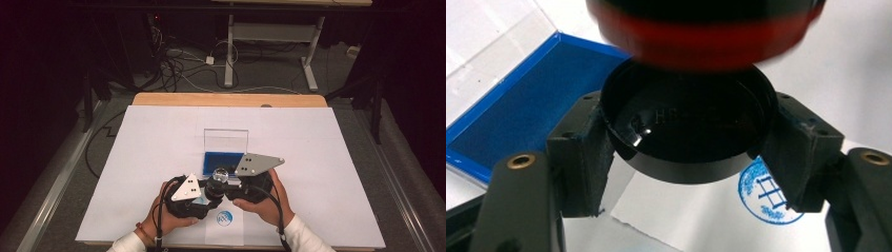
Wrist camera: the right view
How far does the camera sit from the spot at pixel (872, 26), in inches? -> About 9.6 inches from the camera.
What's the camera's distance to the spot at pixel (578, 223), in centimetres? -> I'd estimate 15.5 centimetres.
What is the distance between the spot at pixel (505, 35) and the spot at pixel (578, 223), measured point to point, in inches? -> Just about 8.6 inches.
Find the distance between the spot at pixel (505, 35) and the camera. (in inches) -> Approximately 10.7 inches.
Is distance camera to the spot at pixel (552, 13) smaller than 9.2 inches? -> No
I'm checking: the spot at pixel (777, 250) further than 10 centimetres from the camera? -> Yes
